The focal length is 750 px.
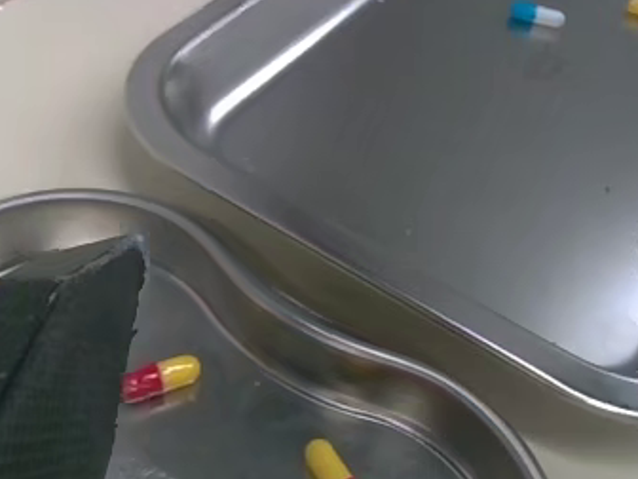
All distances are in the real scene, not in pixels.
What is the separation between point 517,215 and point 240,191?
3.70 inches

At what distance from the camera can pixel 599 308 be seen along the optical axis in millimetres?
222

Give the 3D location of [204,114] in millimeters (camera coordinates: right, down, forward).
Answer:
(-39, -42, 255)

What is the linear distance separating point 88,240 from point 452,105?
0.142 metres

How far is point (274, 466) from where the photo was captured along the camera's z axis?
18.3cm

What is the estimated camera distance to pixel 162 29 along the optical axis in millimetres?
291

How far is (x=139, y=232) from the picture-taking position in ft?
0.687

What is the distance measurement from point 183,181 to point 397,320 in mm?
73

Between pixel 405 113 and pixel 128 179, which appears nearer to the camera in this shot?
pixel 128 179

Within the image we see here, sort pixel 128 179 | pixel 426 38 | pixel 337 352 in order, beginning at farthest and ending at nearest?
pixel 426 38, pixel 128 179, pixel 337 352

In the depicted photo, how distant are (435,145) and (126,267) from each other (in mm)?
184

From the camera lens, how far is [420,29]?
0.309m

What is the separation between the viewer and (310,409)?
0.192 metres

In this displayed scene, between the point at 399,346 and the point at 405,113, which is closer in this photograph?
the point at 399,346

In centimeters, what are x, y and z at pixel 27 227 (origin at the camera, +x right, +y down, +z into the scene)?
(-8.0, -0.3, 20.6)

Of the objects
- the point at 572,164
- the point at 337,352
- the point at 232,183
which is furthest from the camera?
the point at 572,164

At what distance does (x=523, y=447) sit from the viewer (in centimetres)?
16.8

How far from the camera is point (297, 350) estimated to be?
0.622ft

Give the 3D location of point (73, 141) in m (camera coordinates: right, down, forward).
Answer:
(-0.081, -0.032, 0.246)

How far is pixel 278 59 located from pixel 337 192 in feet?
0.232

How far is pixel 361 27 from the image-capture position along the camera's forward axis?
30.5 cm

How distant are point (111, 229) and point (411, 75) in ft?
0.447

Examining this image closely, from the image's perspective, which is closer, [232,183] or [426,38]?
[232,183]
